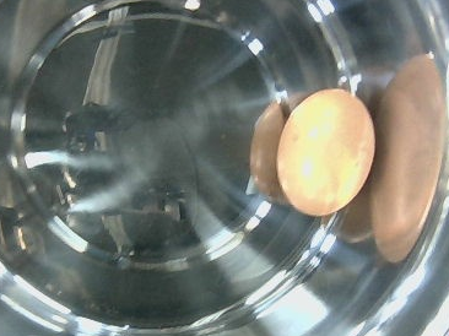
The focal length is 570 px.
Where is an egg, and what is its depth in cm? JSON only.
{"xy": [325, 144], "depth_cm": 24.0}
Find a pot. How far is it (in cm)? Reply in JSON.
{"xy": [26, 101], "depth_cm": 26.8}
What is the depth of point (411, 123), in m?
0.23
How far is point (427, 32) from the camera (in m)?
0.21
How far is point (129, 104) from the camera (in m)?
0.28
